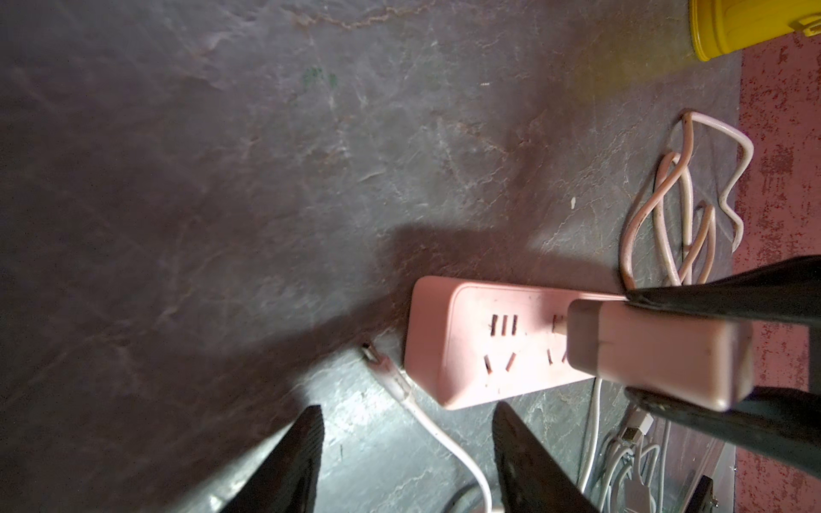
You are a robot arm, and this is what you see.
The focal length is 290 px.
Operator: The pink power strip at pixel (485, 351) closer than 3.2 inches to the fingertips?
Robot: yes
